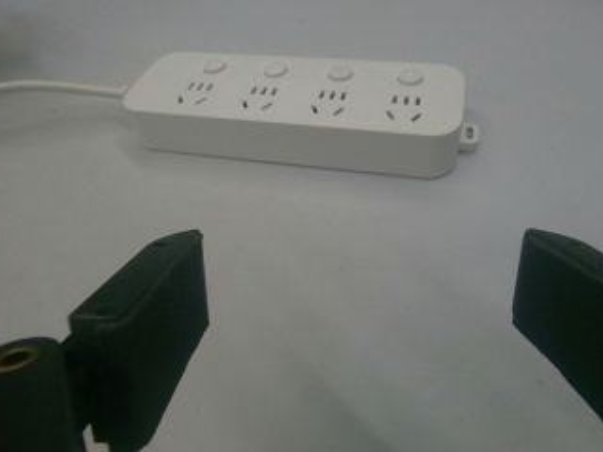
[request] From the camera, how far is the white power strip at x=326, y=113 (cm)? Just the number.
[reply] 22.6
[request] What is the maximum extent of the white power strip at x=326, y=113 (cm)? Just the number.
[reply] 19.4
